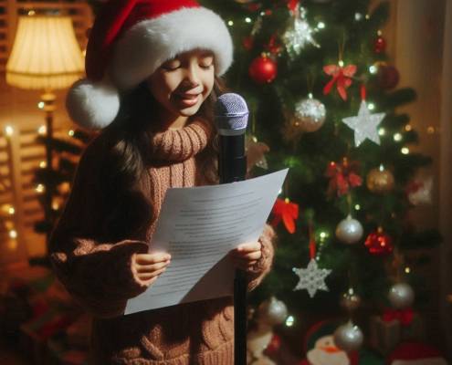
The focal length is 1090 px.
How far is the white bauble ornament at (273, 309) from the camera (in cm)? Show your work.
Endpoints: (272, 296), (272, 326)
Physical size ≈ 8.0 cm
Size in the image = 326 - 296 = 30 px
Distance = focal length · physical size / size in the image = 1090 · 8.0 / 30 = 290.7 cm
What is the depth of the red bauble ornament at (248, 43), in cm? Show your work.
Endpoints: (249, 34), (246, 49)
Physical size ≈ 4.0 cm
Size in the image = √((249 - 246)² + (49 - 34)²) = 15 px
Distance = focal length · physical size / size in the image = 1090 · 4.0 / 15 = 290.7 cm
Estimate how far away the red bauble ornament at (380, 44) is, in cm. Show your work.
Endpoints: (380, 35), (380, 52)
Physical size ≈ 4.7 cm
Size in the image = 52 - 35 = 17 px
Distance = focal length · physical size / size in the image = 1090 · 4.7 / 17 = 301.4 cm
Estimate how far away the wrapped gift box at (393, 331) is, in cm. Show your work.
Endpoints: (369, 334), (423, 334)
Physical size ≈ 16.0 cm
Size in the image = 423 - 369 = 54 px
Distance = focal length · physical size / size in the image = 1090 · 16.0 / 54 = 323.0 cm
